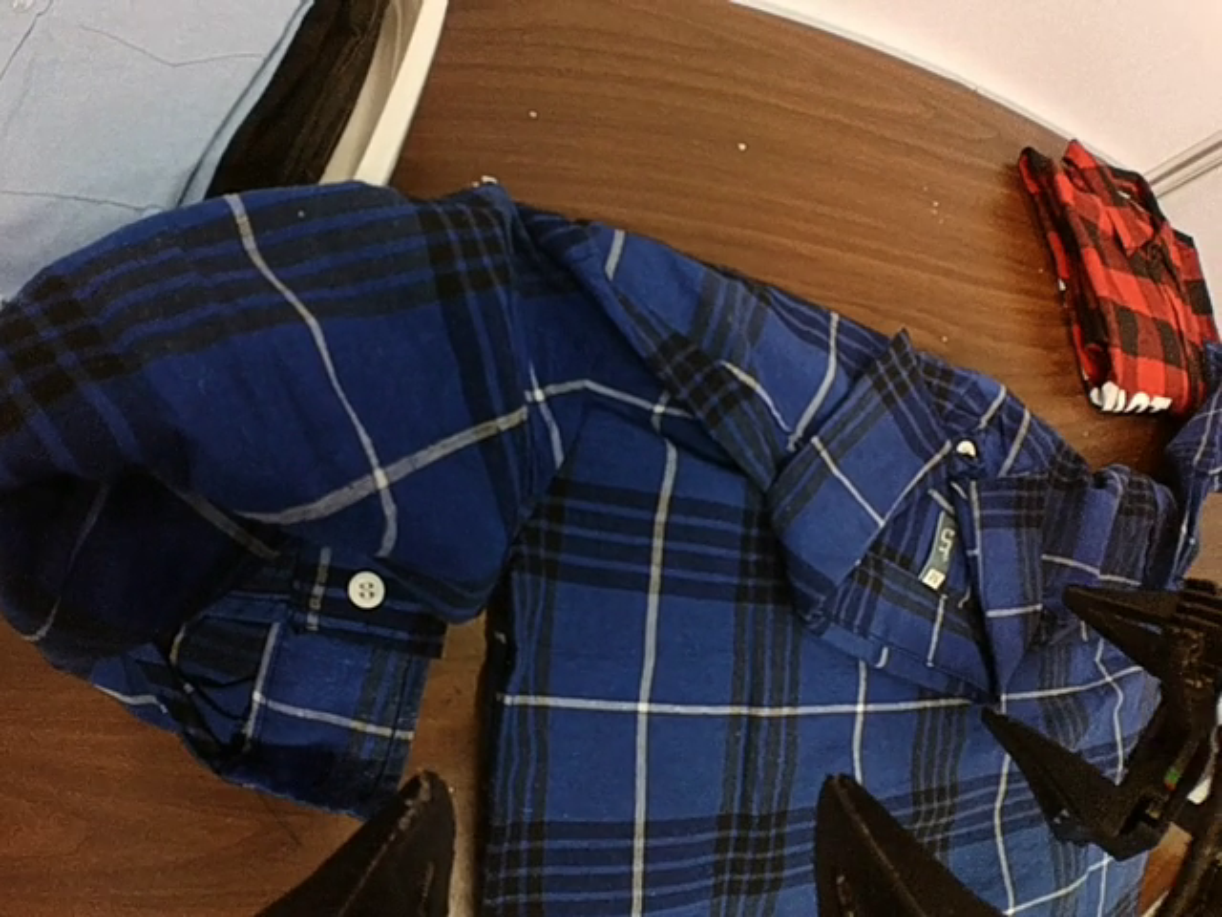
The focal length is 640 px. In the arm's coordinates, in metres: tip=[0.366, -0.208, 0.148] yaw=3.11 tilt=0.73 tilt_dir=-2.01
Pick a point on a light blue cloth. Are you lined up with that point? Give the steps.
Light blue cloth: at (125, 94)
Spot straight below the gripper: (508, 711)
Gap right in the picture ≈ -0.170 m
Gap up in the picture ≈ 0.202 m
Picture right, in the arm's axes = (cos(yaw), sin(yaw)) = (cos(3.11), sin(3.11)) = (-1.000, 0.032)
Picture up, in the arm's axes = (-sin(yaw), cos(yaw)) = (-0.032, -1.000)
Move = gap right * picture right + gap up * picture up = -0.170 * (-1.000, 0.032) + 0.202 * (-0.032, -1.000) = (0.164, -0.207) m
Target = tip + move = (0.366, -0.208) + (0.164, -0.207) = (0.530, -0.415) m
Length of the move = sqrt(0.164^2 + (-0.207)^2) = 0.264 m
Lined up (within 0.02 m)? 0.264 >= 0.02, so no
